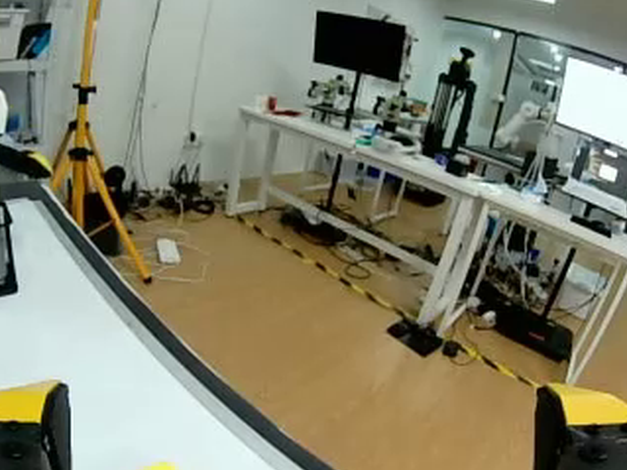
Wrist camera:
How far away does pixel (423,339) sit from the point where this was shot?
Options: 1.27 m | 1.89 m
1.89 m
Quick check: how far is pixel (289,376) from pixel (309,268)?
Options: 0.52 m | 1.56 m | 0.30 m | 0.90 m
0.90 m
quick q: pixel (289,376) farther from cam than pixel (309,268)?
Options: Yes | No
No
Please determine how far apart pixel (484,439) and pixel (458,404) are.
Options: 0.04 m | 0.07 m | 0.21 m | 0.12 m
0.21 m
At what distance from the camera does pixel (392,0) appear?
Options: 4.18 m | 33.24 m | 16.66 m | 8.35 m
4.18 m
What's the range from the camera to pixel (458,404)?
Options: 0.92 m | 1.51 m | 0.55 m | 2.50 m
1.51 m
